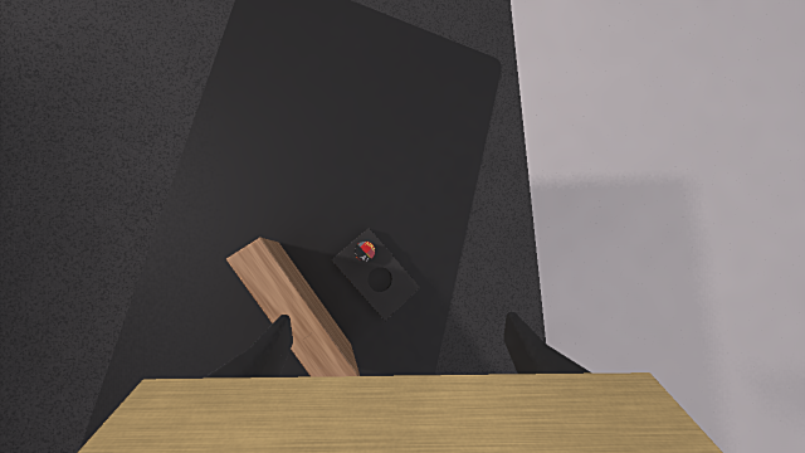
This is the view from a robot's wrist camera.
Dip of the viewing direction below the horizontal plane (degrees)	76
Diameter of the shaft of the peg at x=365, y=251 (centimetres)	1.9
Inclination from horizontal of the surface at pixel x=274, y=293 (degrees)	0
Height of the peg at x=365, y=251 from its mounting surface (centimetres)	1.3
